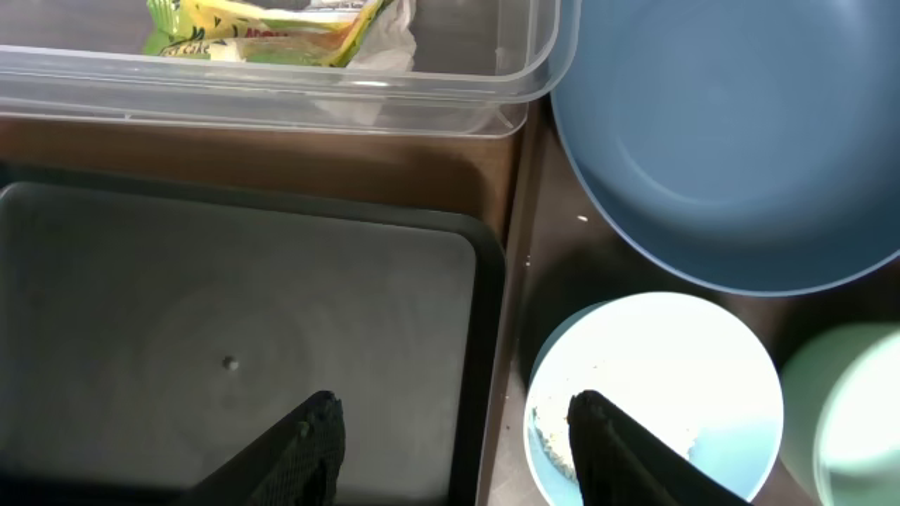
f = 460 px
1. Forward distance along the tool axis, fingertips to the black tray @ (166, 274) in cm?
About 14 centimetres
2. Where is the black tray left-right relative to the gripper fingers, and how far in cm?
Left by 15 centimetres
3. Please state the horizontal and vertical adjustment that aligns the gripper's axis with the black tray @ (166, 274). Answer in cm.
Left by 15 centimetres, down by 4 centimetres
